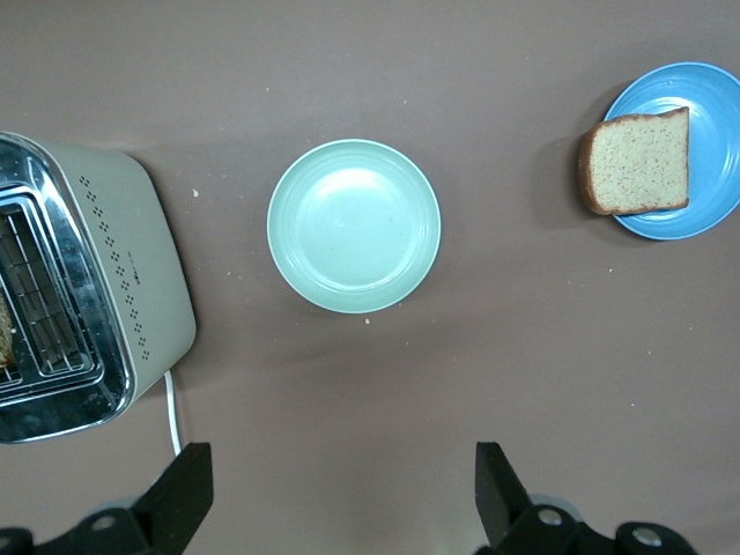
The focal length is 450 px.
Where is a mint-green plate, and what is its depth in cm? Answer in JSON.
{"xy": [353, 226], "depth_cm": 53.0}
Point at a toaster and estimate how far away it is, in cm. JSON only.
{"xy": [127, 266], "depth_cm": 40.1}
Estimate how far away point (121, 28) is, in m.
0.481
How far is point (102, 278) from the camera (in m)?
0.363
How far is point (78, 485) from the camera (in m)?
0.586
